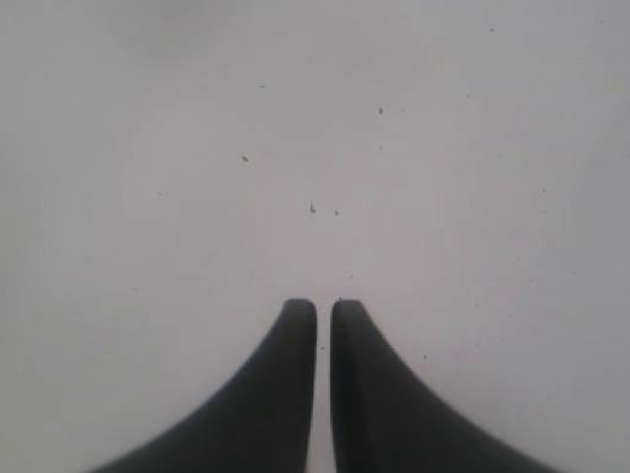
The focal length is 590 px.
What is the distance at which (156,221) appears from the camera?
0.366 meters

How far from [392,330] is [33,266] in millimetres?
223

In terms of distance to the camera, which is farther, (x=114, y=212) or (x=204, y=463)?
(x=114, y=212)

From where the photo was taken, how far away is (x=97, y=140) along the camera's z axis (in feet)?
1.231

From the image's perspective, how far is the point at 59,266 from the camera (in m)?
0.374

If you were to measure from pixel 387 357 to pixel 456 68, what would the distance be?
0.292 metres

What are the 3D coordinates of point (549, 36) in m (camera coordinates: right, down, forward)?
(0.139, -0.118, 0.345)

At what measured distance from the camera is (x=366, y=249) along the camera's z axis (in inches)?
13.61

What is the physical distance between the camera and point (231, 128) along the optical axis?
363 mm

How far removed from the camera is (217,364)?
0.357 meters

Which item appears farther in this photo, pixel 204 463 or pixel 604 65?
pixel 604 65

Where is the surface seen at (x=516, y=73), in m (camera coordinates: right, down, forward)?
(0.119, -0.096, 0.344)

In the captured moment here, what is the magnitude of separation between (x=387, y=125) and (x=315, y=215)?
0.069 metres

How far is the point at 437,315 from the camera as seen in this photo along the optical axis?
1.107ft

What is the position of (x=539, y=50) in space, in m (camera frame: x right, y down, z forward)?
(0.133, -0.110, 0.344)

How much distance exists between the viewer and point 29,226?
37.8 centimetres

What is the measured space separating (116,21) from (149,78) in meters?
0.045

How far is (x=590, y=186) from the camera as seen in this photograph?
0.333 meters

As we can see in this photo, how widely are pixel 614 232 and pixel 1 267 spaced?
36.5cm

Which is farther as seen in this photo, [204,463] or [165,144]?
[165,144]

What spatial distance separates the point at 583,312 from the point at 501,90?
0.440 ft
